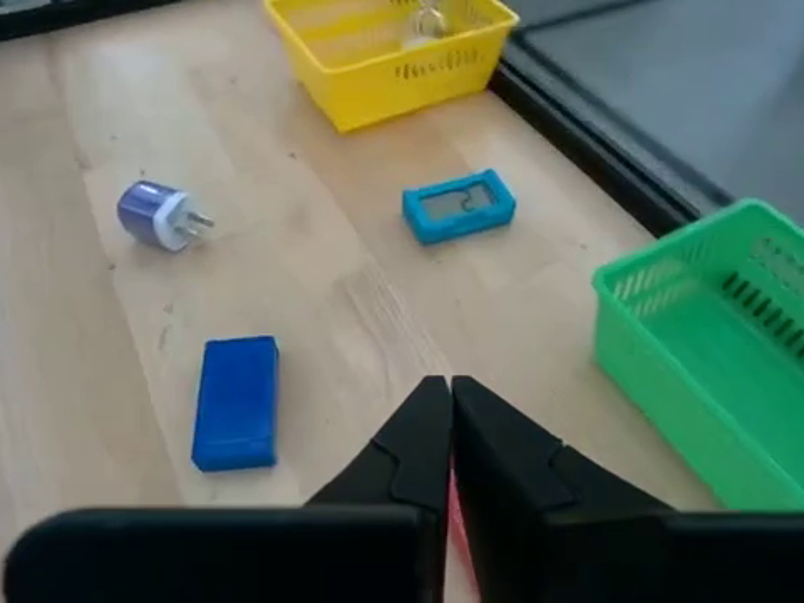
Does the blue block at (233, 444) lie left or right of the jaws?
left
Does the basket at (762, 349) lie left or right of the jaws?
right
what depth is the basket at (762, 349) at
282 mm
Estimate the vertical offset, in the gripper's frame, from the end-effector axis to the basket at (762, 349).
66 mm down
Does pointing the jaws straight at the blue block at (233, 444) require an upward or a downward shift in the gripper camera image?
down
